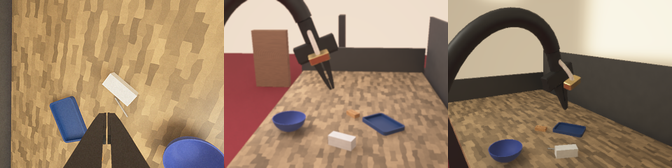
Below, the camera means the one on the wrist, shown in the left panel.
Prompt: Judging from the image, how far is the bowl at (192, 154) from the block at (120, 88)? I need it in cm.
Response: 27.0 cm

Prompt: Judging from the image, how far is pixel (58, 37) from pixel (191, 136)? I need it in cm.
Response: 48.3 cm

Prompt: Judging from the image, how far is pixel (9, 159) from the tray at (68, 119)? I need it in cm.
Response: 51.8 cm

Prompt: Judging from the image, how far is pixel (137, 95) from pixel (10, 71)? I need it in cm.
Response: 55.2 cm

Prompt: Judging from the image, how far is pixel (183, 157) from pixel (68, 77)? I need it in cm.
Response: 43.1 cm

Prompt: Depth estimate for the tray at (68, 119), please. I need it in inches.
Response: 17.2 in

